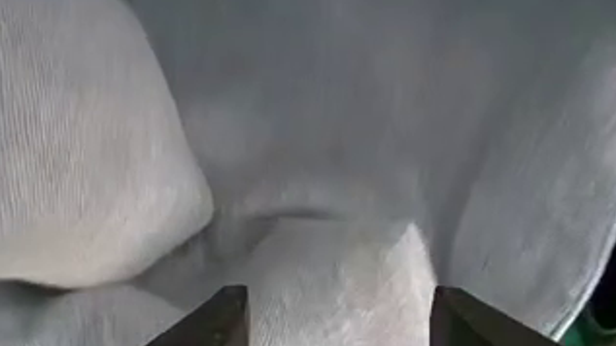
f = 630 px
Depth check: is the point at 199,292 in front of the point at 504,345 from the camera's point of view? Answer: No
Looking from the camera, how much further away is the point at 599,325 than the point at 488,310? Report lengths in cm. Tell me briefly. Answer: Depth-wise, the point at 599,325 exceeds the point at 488,310 by 12.4 cm.
How far would I have to move to get from the point at 599,325 to the point at 488,310 in a straight line? Report lengths in cm. Tell me briefly. Answer: The point at 488,310 lies at a distance from the point at 599,325 of about 14.7 cm.
In three-dimensional space, how far apart are the point at 199,292 and the point at 504,345? Report lengths in cm. Tell me briefly. Answer: The distance separating the point at 199,292 and the point at 504,345 is roughly 10.0 cm.
